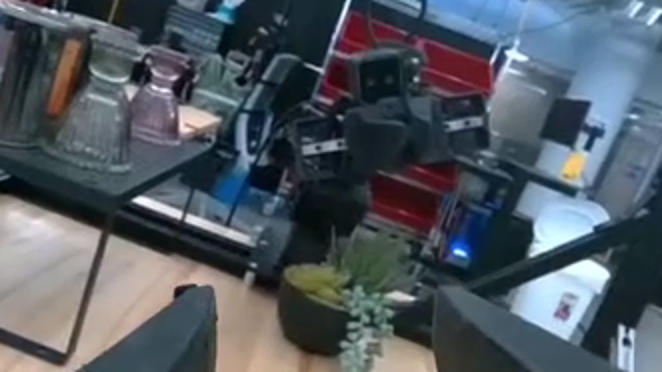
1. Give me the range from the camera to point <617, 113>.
4.85 meters
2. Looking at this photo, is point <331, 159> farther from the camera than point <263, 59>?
no
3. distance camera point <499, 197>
4.31 meters
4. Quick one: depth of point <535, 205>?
4.20 meters
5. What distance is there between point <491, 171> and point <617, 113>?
1.26 meters
